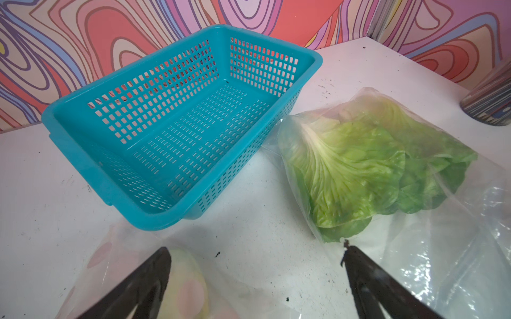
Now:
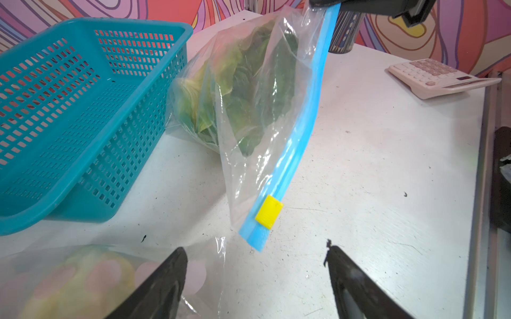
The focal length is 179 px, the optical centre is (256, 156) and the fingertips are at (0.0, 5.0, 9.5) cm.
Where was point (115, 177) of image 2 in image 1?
[215, 189]
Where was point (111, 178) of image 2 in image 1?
[213, 189]
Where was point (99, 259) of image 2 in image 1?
[188, 273]
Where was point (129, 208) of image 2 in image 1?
[212, 215]
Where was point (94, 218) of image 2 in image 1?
[191, 216]
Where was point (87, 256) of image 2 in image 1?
[180, 263]
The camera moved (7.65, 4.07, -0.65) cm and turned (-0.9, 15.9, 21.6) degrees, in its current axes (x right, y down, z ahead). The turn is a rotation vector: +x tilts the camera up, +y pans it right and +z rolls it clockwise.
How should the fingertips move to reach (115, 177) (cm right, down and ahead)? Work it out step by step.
Match in image 1: (215, 189)
Lens distortion: small
Without the rotation = (215, 189) rotated by (0.9, -15.9, -21.6) degrees = (176, 213)
Parallax in x = 176 - 115 = 61 px
Pixels from centre = 176 - 256 = -80 px
Depth = (focal length · move right - pixels from centre · move ahead) / parallax = (179 · 7.65 - (-80) · (-0.65)) / 61 = (1369.35 - 52) / 61 = 1317.35 / 61 = 21.6 cm
Right of the camera ≈ -17.1 cm
Down from the camera ≈ 2.4 cm
Offset = (right, down, depth) - fingertips = (-17.1, 2.4, 21.6) - (0.0, 5.0, 9.5) = (-17.1, -2.6, 12.1) cm
If I closed now, would that point be between the fingertips? no
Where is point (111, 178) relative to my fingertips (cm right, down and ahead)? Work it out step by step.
Match in image 1: (213, 189)
Lens distortion: small
Without the rotation = (213, 189) rotated by (0.9, -15.9, -21.6) degrees = (174, 214)
Parallax in x = 174 - 111 = 63 px
Pixels from centre = 174 - 256 = -82 px
Depth = (focal length · move right - pixels from centre · move ahead) / parallax = (179 · 7.65 - (-82) · (-0.65)) / 63 = (1369.35 - 53.3) / 63 = 1316.05 / 63 = 20.9 cm
Right of the camera ≈ -17.0 cm
Down from the camera ≈ 2.4 cm
Offset = (right, down, depth) - fingertips = (-17.0, 2.4, 20.9) - (0.0, 5.0, 9.5) = (-17.0, -2.6, 11.4) cm
If I closed now, would that point be between the fingertips? no
